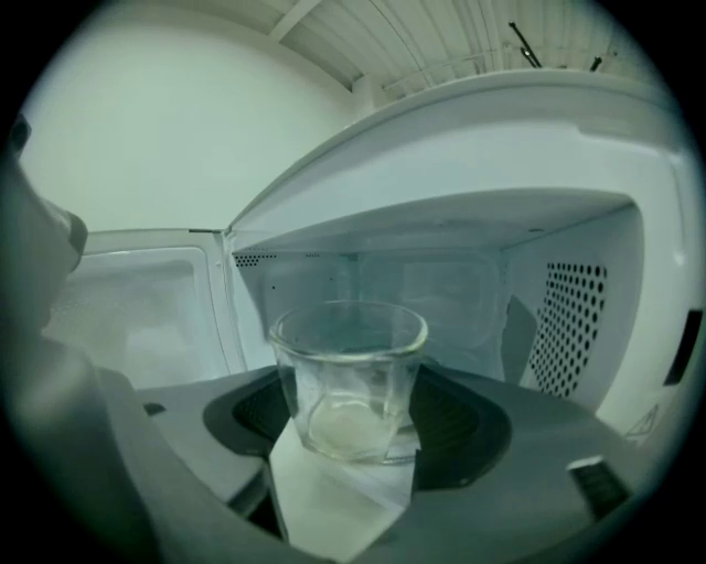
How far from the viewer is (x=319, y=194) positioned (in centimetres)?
6.3

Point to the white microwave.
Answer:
(531, 143)

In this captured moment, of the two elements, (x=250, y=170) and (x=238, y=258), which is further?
(x=250, y=170)

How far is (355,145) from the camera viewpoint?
0.047 meters

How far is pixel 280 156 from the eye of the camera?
754 millimetres

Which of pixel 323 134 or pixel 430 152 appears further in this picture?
pixel 323 134

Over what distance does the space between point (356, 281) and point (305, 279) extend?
0.147 meters

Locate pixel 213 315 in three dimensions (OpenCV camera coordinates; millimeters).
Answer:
(-173, 42, 171)

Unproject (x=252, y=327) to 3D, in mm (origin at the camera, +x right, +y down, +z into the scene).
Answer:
(-138, 63, 205)

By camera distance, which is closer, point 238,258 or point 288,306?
point 238,258

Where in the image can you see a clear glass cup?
[346, 375]

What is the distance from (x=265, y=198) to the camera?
0.095 meters

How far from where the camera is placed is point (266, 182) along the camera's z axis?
71.6cm

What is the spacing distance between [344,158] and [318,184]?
16mm

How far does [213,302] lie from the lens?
6.72 inches

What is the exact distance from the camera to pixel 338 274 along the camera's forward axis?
353 mm

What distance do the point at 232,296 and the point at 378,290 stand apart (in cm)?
27.5

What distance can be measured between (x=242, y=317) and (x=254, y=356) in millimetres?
63

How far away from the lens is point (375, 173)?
1.75 inches
